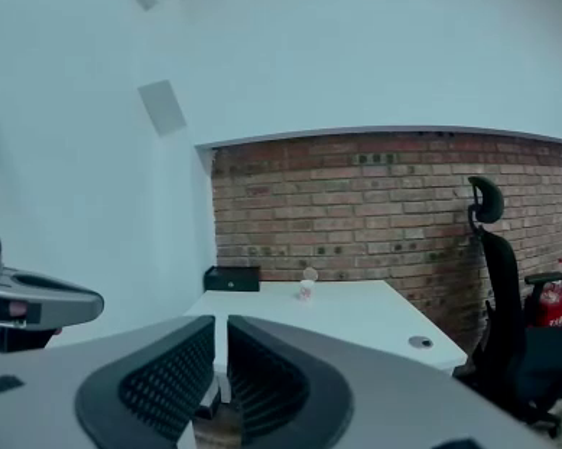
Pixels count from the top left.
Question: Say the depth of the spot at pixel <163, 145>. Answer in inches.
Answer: 32.8 in

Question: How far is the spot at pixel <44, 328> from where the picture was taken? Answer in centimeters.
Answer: 10.3 cm

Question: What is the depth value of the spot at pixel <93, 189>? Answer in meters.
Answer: 0.479 m

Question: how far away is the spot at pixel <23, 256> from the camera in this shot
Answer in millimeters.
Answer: 266 mm

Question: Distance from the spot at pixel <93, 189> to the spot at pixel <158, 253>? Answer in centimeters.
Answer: 40.8 cm

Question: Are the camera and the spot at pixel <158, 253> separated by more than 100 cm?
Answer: No

